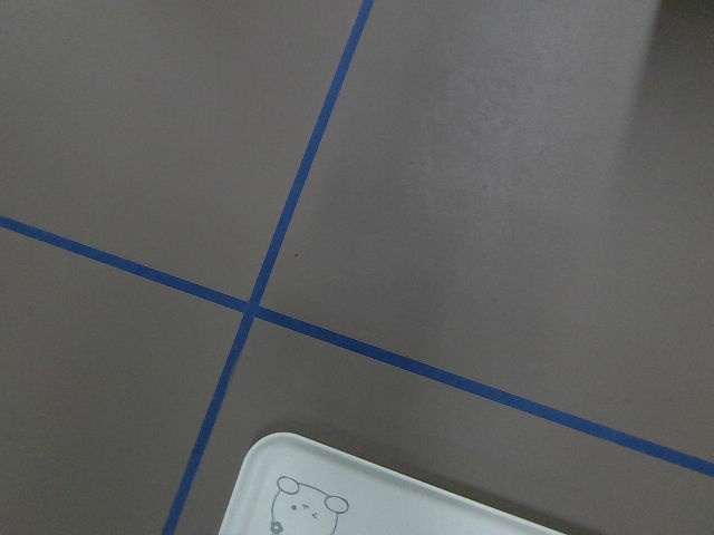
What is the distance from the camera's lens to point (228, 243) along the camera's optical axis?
45.7 cm

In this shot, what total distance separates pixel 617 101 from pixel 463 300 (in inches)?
8.74

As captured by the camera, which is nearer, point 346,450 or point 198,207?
point 346,450

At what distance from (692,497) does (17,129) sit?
2.194ft

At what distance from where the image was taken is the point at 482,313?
42.9 centimetres

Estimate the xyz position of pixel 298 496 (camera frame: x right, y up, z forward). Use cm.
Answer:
(-4.7, -18.6, 41.4)

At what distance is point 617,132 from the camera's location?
44.5 centimetres

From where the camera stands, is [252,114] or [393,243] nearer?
[393,243]

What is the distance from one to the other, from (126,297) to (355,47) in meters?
0.31

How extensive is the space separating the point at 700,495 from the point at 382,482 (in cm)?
24.4

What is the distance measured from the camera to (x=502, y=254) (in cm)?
43.6

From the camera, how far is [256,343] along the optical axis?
1.445ft

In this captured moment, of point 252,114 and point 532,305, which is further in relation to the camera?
point 252,114

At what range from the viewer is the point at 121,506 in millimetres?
427

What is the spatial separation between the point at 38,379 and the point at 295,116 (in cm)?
32.6

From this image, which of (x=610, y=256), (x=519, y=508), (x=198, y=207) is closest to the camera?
(x=519, y=508)

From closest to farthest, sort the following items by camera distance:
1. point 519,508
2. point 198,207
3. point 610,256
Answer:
point 519,508 < point 610,256 < point 198,207

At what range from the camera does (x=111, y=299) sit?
45.8cm

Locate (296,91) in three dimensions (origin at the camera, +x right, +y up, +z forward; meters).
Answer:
(-0.056, 0.161, 0.476)

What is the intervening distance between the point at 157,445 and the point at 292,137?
292 millimetres

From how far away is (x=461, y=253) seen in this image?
43.9cm

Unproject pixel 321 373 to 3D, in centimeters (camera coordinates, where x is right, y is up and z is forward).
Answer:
(-3.0, -9.1, 43.2)

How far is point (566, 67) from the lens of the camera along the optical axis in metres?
0.46
